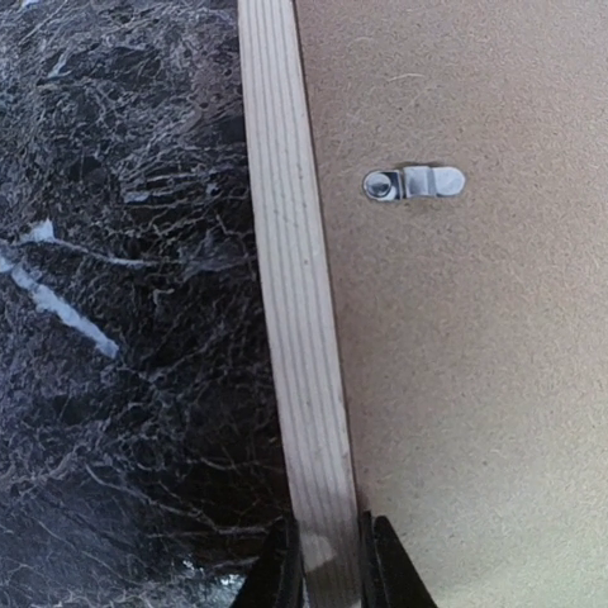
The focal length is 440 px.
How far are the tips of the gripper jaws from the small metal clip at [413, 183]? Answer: 3.4 in
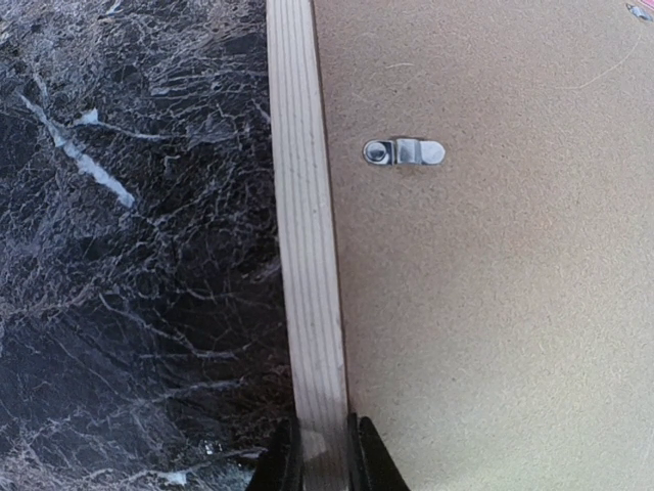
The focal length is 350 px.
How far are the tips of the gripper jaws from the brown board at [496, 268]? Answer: 2.9 in
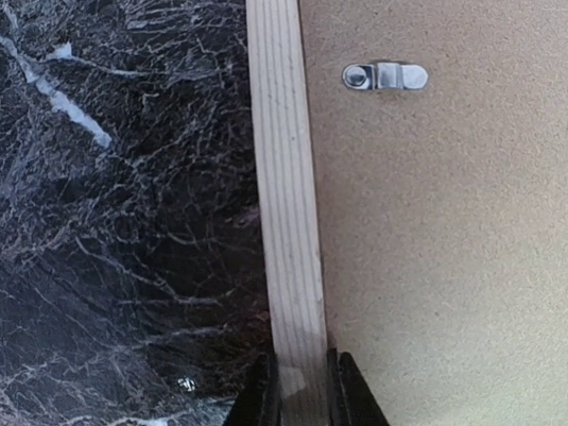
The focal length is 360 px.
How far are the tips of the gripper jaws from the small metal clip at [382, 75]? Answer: 3.4 in
